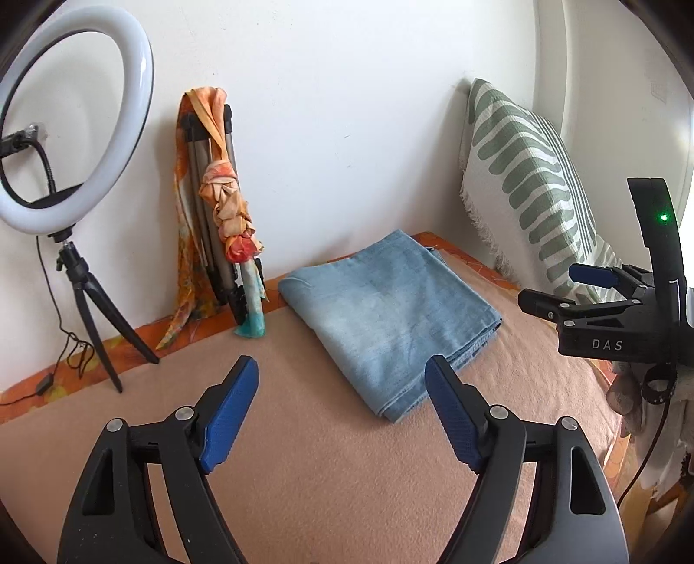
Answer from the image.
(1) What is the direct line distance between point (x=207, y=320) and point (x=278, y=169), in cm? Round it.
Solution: 25 centimetres
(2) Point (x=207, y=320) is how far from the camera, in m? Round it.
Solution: 0.37 metres
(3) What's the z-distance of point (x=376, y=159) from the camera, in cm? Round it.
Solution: 45 centimetres
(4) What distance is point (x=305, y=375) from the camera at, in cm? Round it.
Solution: 31 centimetres
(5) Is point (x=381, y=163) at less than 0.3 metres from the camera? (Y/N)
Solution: N
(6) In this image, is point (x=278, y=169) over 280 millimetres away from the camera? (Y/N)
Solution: Y
